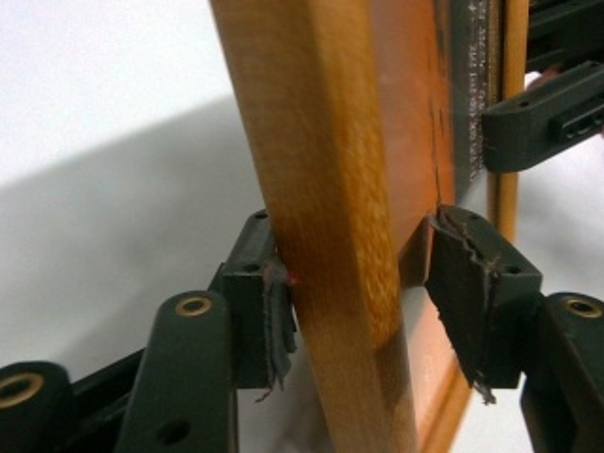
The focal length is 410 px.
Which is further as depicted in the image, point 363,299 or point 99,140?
point 99,140

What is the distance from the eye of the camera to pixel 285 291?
82 millimetres

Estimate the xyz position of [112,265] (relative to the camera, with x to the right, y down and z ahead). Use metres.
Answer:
(-0.068, 0.014, 0.152)

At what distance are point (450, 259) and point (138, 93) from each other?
0.580 ft

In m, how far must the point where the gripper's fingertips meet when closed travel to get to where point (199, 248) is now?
0.079

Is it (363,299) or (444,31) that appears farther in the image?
(444,31)

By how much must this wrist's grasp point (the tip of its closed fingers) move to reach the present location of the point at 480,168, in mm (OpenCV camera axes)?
(46, -28, 26)

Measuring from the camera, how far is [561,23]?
158 millimetres

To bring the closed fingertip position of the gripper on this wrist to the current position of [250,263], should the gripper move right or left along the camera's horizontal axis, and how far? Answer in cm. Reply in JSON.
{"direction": "left", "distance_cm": 2.6}

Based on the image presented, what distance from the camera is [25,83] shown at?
0.184 m

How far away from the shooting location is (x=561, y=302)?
0.219ft

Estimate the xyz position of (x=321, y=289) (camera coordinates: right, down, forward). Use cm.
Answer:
(0.4, 1.2, 7.9)

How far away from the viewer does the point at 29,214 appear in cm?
15.2

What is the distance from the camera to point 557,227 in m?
0.269

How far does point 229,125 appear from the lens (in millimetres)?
213

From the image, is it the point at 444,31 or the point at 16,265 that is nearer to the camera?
the point at 444,31

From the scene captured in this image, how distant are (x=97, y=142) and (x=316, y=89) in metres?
0.150

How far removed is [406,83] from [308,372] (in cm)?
11.1

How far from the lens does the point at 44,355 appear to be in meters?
0.128

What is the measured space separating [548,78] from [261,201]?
0.461ft

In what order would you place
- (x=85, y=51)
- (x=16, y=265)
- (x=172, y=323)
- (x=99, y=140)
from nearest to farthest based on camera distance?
(x=172, y=323) → (x=16, y=265) → (x=99, y=140) → (x=85, y=51)

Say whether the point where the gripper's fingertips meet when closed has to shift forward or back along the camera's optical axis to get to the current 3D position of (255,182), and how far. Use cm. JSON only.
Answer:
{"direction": "forward", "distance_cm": 8.5}

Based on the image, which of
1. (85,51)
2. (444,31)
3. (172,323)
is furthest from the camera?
(85,51)

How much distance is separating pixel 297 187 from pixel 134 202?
0.390 ft

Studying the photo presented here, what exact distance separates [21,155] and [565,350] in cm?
18.7

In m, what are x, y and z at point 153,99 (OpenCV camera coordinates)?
(-0.073, -0.063, 0.206)

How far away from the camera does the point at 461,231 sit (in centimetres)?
8.8
